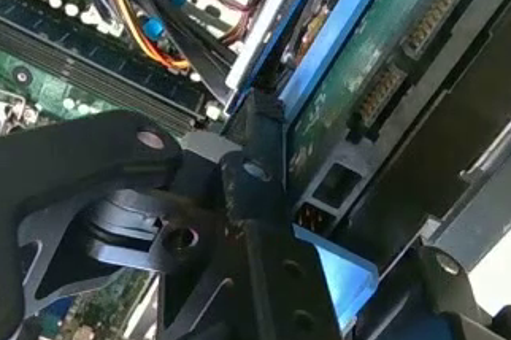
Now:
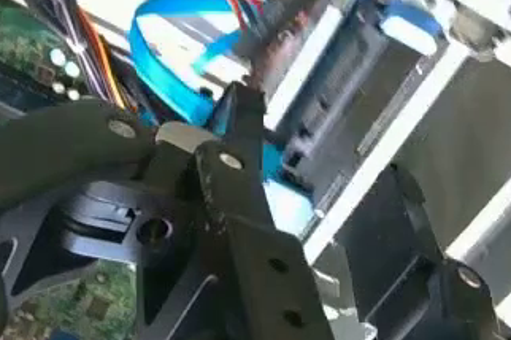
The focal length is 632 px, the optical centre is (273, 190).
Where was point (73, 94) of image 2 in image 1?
[71, 9]
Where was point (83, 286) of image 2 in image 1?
hidden
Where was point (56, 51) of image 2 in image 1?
out of view
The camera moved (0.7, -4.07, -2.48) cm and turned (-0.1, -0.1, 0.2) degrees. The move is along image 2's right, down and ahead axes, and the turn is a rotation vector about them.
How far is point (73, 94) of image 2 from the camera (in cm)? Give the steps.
Match in image 1: (71, 9)
Lens distortion: small
With the camera's turn undone = (71, 9) rotated by (0.1, 0.1, -0.2) degrees = (71, 9)
Shift in y = 9 - 94 = -85 px
Pixels from centre = 9 - 190 = -181 px
Depth = (focal length * move down - pixels from centre * move ahead) / shift = (632 * (-4.07) - (-181) * (-2.48)) / (-85) = (-2572.24 - 448.88) / (-85) = -3021.12 / (-85) = 35.5 cm
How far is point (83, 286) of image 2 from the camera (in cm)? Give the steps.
Match in image 1: hidden, so can't triangulate
Depth by eye: about 44.8 cm
